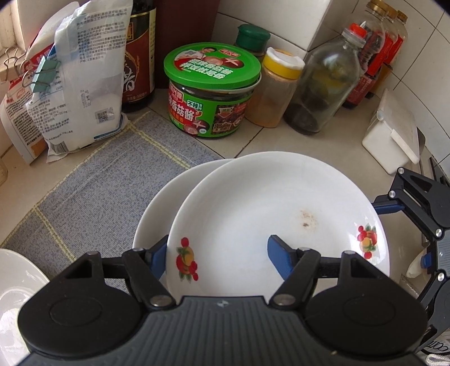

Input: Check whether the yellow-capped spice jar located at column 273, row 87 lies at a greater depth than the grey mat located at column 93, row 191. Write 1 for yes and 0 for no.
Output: 1
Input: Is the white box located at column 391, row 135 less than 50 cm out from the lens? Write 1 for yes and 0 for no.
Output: 1
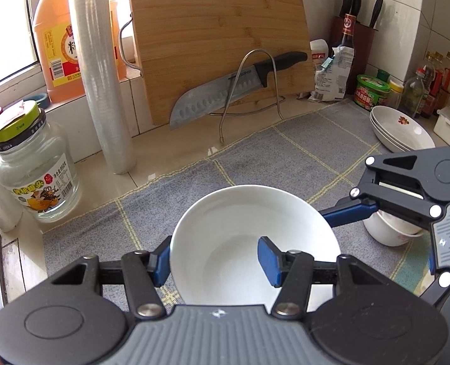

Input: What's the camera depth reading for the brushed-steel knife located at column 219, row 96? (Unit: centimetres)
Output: 35.6 cm.
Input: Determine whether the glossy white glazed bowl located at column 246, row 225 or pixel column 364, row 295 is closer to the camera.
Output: Pixel column 364, row 295.
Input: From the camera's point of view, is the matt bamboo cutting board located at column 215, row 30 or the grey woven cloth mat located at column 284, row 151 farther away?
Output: The grey woven cloth mat.
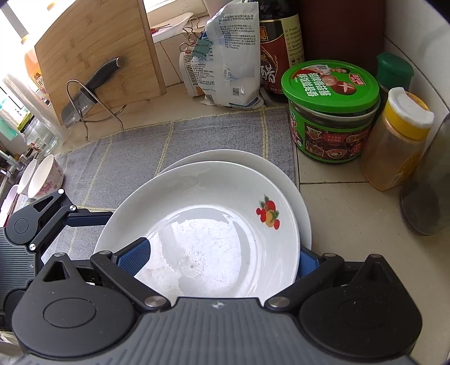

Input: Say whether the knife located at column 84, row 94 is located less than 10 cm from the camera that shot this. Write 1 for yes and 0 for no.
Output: 0
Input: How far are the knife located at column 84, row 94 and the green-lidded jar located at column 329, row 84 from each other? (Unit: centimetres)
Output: 41.0 cm.
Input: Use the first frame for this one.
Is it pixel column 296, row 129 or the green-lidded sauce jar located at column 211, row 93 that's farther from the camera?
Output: Pixel column 296, row 129.
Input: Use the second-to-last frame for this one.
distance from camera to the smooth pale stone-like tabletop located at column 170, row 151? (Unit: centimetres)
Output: 37.2 cm.
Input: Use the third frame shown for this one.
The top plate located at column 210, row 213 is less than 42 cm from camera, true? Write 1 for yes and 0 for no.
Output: 1
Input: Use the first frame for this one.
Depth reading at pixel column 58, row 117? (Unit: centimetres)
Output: 15.0 cm.
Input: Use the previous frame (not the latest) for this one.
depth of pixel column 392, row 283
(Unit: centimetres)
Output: 6.2 cm.
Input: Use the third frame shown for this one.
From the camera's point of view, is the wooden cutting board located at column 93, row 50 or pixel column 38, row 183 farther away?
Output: Pixel column 38, row 183.
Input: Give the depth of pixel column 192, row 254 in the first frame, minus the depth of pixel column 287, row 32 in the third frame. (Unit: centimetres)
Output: -3.4 cm.
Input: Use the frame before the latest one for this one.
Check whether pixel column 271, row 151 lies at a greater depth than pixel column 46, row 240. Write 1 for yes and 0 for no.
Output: 1
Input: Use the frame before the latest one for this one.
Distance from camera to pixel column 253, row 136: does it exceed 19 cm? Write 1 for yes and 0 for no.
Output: 1
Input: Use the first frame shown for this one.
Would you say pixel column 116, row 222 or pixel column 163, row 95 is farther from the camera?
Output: Pixel column 163, row 95.
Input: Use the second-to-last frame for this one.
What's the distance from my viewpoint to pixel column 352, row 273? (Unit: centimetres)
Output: 8.6 cm.
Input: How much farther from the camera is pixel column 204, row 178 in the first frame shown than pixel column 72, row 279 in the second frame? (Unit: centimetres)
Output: 7.7 cm.
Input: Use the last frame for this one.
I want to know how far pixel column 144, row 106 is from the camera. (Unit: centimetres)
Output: 39.4 cm.
